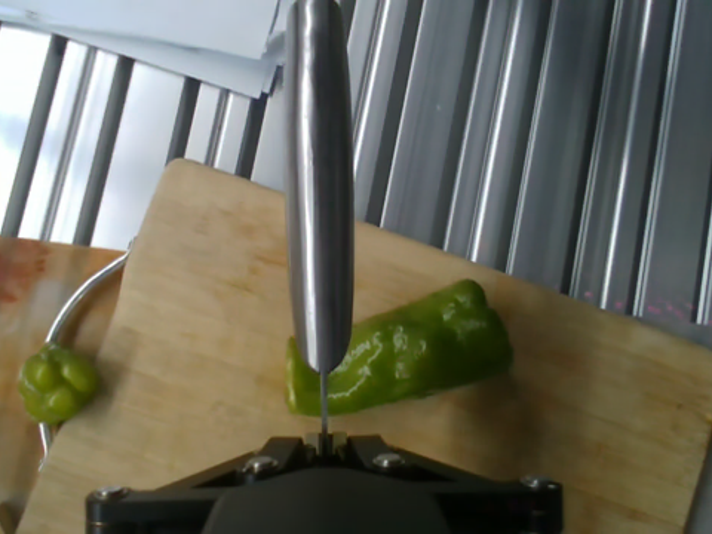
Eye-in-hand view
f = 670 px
Operator: In the picture, is moving to the glossy green chili pepper at (x=58, y=383) from the centre a move away from or towards the left edge?
[a] towards [b] away from
Robot: a
Operator: Does the glossy green chili pepper at (x=58, y=383) appear somewhere other than right of the photo's centre?
[a] yes [b] no
Robot: a
Operator: Would the centre of the photo get closer to the wooden cutting board at (x=595, y=417) if the wooden cutting board at (x=595, y=417) were nudged slightly leftward?
[a] no [b] yes
Robot: b
